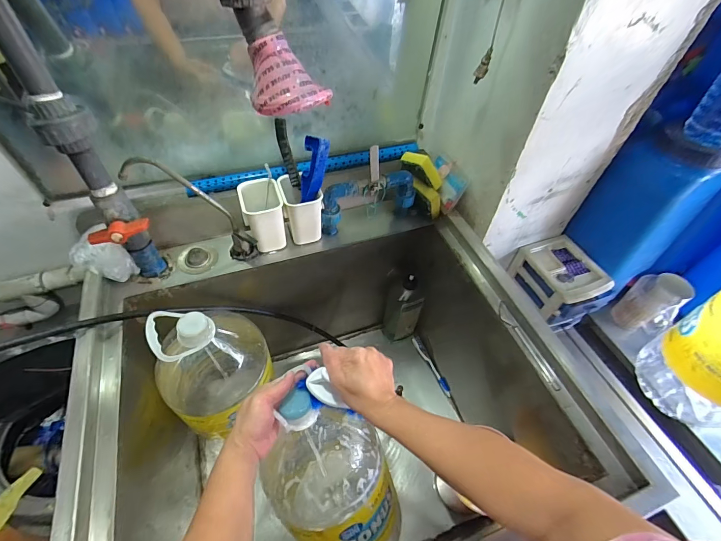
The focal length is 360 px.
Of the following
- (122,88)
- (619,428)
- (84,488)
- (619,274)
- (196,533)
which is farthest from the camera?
(122,88)

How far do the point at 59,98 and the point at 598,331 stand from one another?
1.18m

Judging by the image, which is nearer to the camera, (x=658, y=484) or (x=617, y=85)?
(x=658, y=484)

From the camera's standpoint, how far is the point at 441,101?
2.522ft

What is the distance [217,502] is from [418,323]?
74.8 centimetres

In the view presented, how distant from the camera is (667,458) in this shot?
731mm

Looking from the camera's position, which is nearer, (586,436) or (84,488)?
(84,488)

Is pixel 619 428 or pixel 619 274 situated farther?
pixel 619 274

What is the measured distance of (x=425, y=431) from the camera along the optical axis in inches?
15.81

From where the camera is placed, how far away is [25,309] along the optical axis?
2.550 feet

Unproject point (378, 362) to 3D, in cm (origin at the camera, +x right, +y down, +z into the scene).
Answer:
(2.4, 12.1, 47.3)

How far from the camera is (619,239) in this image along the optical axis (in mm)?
794

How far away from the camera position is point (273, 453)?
0.50 m

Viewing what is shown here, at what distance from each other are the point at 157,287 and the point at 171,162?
0.24 meters

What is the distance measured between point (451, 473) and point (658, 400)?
0.70 m

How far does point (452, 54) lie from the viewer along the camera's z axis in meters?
0.69

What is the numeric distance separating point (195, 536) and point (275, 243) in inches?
18.66

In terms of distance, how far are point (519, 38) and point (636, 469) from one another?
0.63 meters

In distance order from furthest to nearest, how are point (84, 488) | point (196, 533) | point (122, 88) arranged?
1. point (122, 88)
2. point (84, 488)
3. point (196, 533)

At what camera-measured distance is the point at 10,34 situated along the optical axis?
0.42 m

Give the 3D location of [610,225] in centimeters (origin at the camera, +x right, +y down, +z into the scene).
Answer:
(55.6, -10.0, 79.6)

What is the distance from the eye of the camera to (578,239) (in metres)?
0.86

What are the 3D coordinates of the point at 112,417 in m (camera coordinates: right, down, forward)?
(-0.350, 0.207, 0.506)
